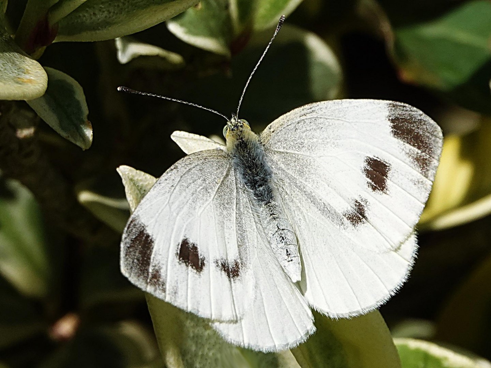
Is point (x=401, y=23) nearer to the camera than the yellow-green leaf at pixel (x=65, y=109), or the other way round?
yellow-green leaf at pixel (x=65, y=109)
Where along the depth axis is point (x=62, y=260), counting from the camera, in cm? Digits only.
17.9
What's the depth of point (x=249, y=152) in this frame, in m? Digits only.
0.143
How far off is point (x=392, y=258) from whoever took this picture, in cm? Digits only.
12.6
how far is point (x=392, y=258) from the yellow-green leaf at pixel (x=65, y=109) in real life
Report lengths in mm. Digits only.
50
